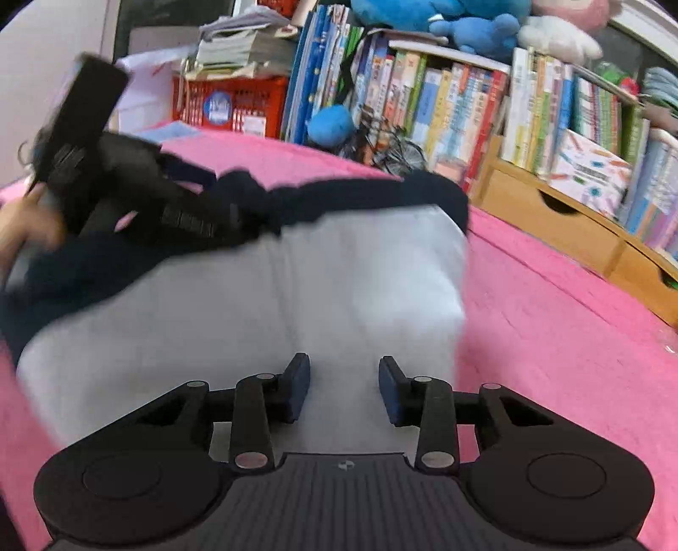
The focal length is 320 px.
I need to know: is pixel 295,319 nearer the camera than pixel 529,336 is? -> yes
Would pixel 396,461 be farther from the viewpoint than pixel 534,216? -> no
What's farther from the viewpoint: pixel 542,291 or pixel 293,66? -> pixel 293,66
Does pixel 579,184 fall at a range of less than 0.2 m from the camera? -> no
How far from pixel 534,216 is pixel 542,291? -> 0.150 m
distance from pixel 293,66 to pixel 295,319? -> 0.511 m
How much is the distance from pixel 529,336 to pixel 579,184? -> 0.273 m
